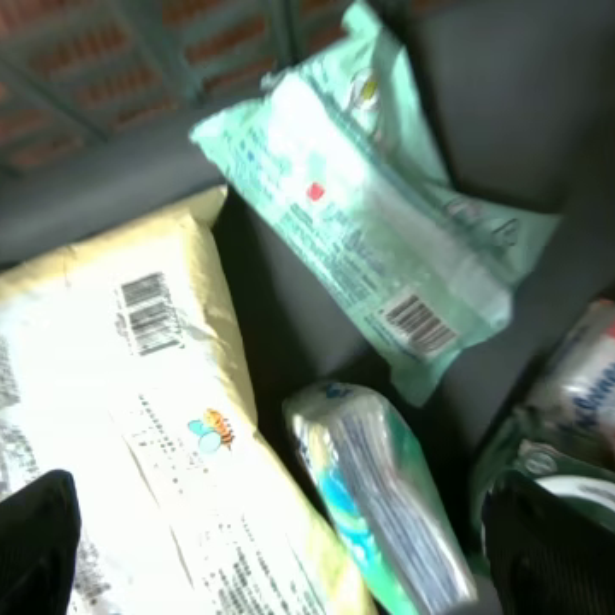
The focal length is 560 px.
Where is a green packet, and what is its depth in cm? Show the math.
Location: (421, 253)
Endpoints: (286, 72), (498, 331)
Span in pixels = sqrt((498 - 286)^2 + (331 - 72)^2) = 335 px
Actual span: about 11.0 cm
Depth = focal length * actual span / span in pixels = 560 * 11.0 / 335 = 18.4 cm
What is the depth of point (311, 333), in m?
0.212
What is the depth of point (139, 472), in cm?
18.1
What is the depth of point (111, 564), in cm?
18.6
